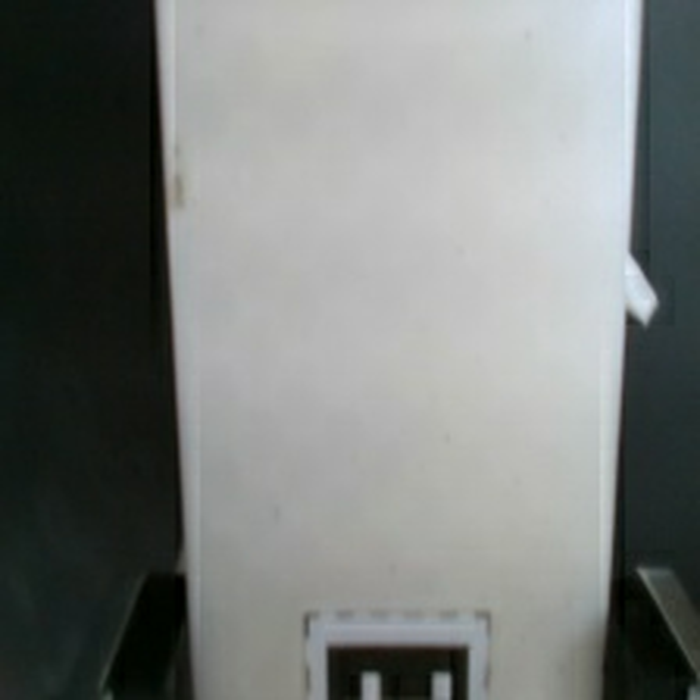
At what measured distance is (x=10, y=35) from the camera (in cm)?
21.3

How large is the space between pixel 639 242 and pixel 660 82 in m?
0.042

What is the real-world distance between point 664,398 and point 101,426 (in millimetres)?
284

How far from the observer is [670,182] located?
23.9 centimetres

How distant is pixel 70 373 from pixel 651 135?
0.934ft

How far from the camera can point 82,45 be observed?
215 millimetres

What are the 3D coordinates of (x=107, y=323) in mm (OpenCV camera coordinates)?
(-117, -6, 236)

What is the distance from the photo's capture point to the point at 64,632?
259mm

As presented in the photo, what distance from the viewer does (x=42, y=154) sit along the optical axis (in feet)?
0.727

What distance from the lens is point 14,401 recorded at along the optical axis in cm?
23.9

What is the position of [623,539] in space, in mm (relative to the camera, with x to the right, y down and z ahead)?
(145, 59, 267)

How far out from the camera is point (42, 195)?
225 millimetres

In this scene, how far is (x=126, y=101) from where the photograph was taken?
0.721 feet

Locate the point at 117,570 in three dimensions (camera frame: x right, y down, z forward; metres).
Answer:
(-0.123, 0.066, 0.256)

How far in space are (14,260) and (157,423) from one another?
7.6 centimetres

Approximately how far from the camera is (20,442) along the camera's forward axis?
0.796 feet

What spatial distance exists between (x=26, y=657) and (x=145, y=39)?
19.3 cm

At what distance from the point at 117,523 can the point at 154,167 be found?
104 mm
